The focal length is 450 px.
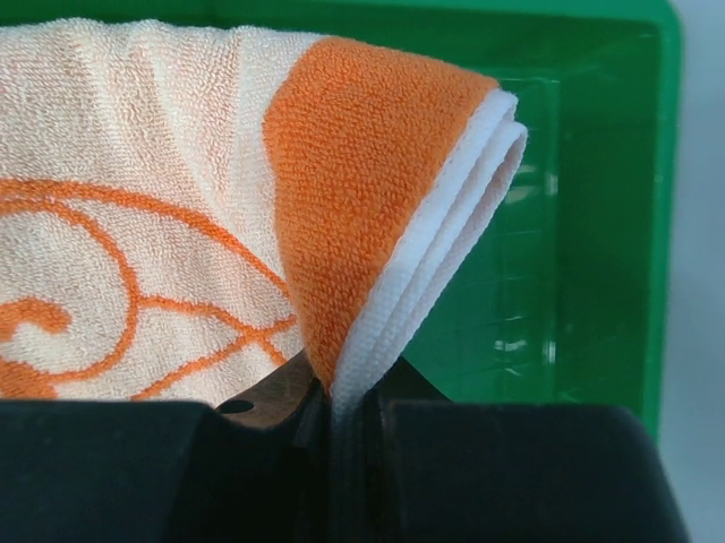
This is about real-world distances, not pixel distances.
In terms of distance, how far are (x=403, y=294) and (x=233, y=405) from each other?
40 millimetres

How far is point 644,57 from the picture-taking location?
18.0 centimetres

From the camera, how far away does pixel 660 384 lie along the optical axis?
203 mm

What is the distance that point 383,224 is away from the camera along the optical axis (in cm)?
9.1

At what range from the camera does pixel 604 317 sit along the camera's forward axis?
21.9 centimetres

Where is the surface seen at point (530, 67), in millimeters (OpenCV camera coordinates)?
(78, -99, 217)

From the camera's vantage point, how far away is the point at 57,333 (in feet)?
0.47

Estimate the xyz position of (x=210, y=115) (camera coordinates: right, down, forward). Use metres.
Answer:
(-0.046, -0.044, 0.125)

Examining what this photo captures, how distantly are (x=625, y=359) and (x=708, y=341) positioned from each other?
13.2cm

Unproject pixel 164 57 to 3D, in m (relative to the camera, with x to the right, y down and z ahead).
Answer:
(-0.058, -0.060, 0.124)

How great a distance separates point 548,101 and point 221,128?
0.18 m

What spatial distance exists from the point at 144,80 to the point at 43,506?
0.416ft

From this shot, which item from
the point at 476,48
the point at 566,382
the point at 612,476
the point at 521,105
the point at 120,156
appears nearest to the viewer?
the point at 612,476

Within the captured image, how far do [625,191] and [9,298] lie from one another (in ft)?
0.78

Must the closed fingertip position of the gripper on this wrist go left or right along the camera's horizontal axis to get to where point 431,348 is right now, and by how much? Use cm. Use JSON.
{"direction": "right", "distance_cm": 3.7}

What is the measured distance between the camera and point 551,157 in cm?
23.5

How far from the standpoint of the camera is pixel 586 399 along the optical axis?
23.6 cm

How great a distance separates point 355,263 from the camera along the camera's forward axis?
0.09 metres

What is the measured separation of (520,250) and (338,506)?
0.19 meters

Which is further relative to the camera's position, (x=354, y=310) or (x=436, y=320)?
(x=436, y=320)

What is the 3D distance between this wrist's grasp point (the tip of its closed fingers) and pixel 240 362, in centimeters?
4.5

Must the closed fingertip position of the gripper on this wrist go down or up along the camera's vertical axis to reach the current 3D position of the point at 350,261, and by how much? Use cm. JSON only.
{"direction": "up", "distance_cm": 2.0}

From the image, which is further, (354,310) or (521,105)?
(521,105)

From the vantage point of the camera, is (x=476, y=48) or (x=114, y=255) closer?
(x=114, y=255)

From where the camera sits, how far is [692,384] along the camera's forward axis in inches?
11.67

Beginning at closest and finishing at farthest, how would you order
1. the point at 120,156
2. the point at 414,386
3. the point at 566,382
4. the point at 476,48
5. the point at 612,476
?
1. the point at 612,476
2. the point at 414,386
3. the point at 120,156
4. the point at 476,48
5. the point at 566,382

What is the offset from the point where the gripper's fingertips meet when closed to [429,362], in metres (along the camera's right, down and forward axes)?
(0.037, 0.031, 0.089)
